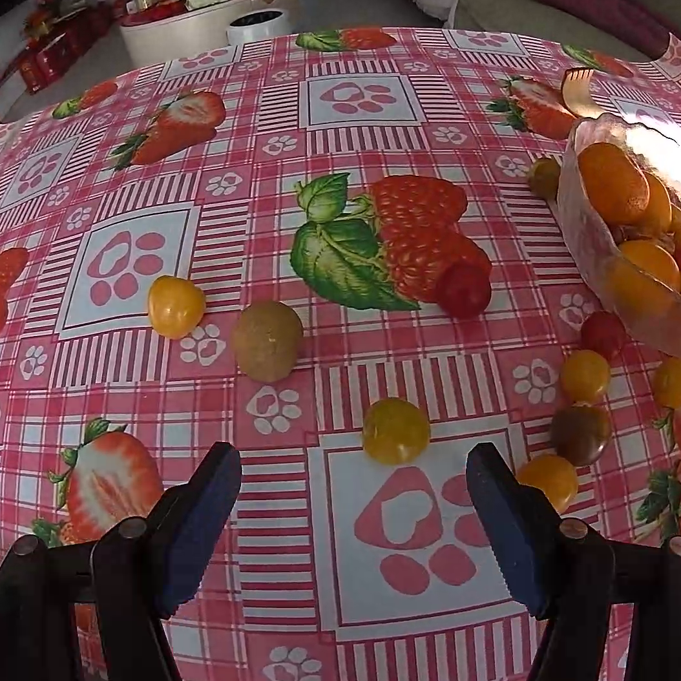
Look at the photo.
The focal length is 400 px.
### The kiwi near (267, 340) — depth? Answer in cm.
12.7 centimeters

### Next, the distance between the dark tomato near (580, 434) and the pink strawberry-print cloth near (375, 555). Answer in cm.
7.7 centimeters

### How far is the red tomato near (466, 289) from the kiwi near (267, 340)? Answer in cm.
7.2 centimeters

